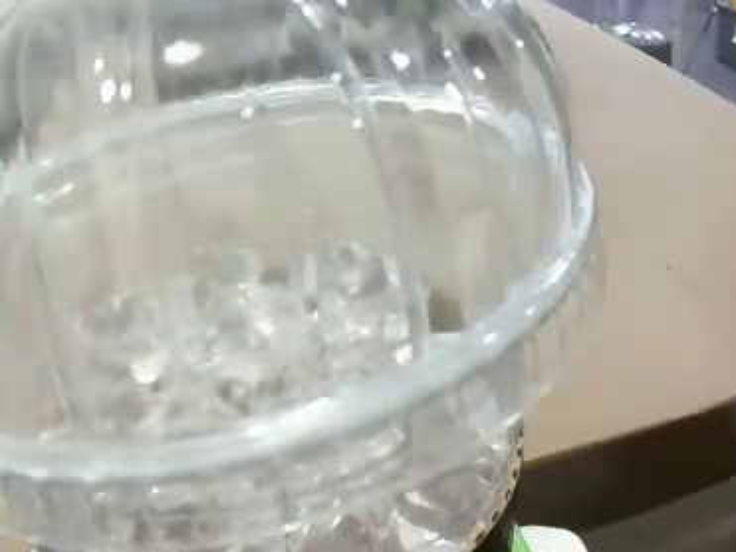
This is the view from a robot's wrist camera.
What's the camera depth reading for the point at (x=627, y=298)? (Unit: inches) No need to be exact.

14

What distance is there between the point at (x=707, y=276) and the point at (x=621, y=245)? (Unit: inches) No need to be exact.

2

Can you tell if the point at (x=657, y=519) is more than 5 inches away from the camera?

yes

Taking 20 inches as the threshold, is the point at (x=707, y=276) beyond it from the camera?

no

Which of these is closer to the viewer: the point at (x=498, y=320) or the point at (x=621, y=245)?

point at (x=498, y=320)

Can you tell me whether the point at (x=691, y=92) or the point at (x=16, y=493) is closer to the camera?

point at (x=16, y=493)

how far the point at (x=627, y=298) from the point at (x=691, y=92)
(Unit: inches) No need to be exact.

13

How far would I have to move to get from the point at (x=16, y=493) to the point at (x=657, y=519) in a straight line? (Unit: inches) No need to be exact.

9

